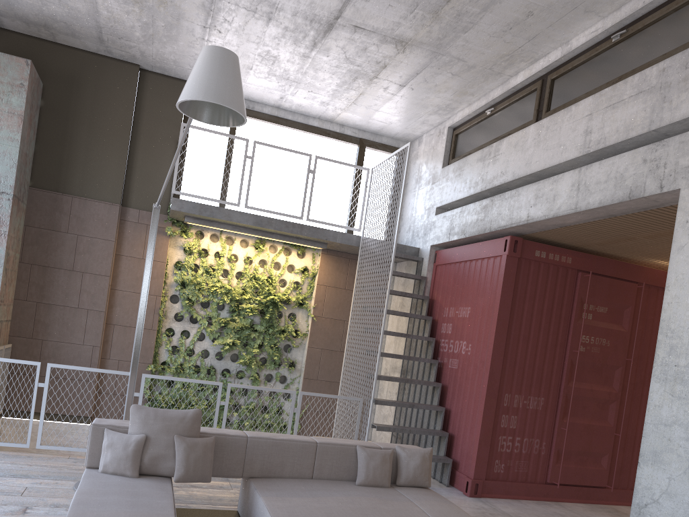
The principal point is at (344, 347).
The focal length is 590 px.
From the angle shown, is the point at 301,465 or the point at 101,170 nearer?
the point at 301,465

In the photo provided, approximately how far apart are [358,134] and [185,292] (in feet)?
12.4

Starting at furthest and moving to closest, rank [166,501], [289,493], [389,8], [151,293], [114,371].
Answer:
1. [151,293]
2. [114,371]
3. [389,8]
4. [289,493]
5. [166,501]

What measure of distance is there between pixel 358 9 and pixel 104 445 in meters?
4.95

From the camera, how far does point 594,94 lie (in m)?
5.64

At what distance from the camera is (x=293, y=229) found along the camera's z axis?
836cm

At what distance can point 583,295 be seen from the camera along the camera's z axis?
7235 mm

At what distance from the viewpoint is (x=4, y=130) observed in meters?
7.13

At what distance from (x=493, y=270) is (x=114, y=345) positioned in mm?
5387

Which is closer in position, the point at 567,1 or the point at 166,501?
the point at 166,501

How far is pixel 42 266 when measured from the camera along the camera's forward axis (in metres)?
8.07

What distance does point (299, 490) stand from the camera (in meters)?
4.80

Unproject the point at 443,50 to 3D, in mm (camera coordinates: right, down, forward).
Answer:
(1117, -3368, 6687)

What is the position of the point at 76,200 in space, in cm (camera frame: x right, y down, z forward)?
(-370, -202, 814)

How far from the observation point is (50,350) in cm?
816

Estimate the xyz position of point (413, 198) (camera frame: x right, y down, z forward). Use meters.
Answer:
(1.11, -2.39, 9.48)

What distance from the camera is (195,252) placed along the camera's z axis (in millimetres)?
8890

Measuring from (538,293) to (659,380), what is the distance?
2741mm

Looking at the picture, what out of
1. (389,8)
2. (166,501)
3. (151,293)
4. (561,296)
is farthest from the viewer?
(151,293)

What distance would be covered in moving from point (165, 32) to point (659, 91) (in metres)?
5.62

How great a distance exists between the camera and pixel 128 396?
561 centimetres

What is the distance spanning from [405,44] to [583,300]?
12.1 ft
